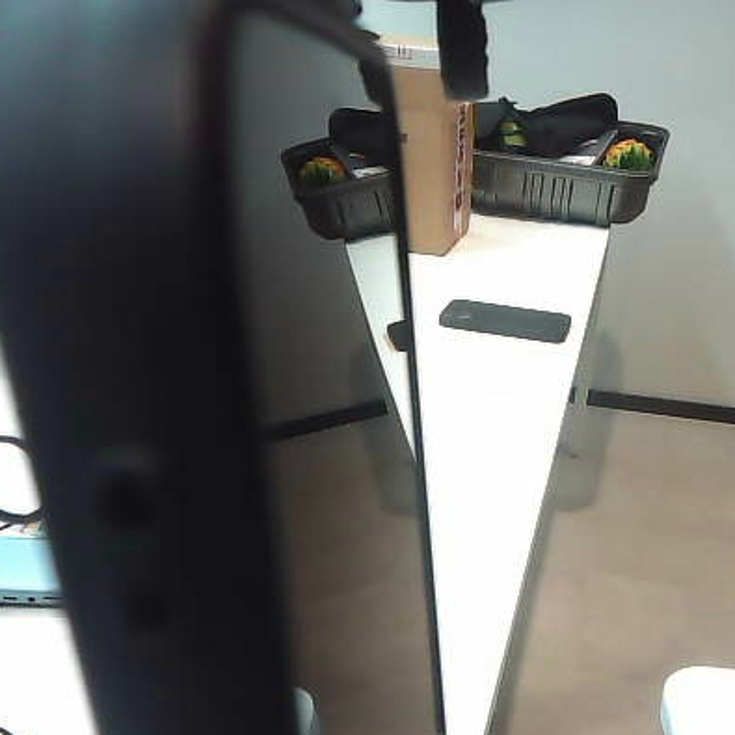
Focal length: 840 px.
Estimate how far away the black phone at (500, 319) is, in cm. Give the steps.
True span ~ 16.4 cm
Edge pixels: (442, 311), (567, 330)
Span in the image = sqrt((567 - 442)**2 + (330 - 311)**2) = 126 px
Depth = focal length * true span / span in the image = 840 * 16.4 / 126 = 109.3 cm
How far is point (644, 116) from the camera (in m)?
1.973
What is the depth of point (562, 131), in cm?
166.2
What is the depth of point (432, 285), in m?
1.208
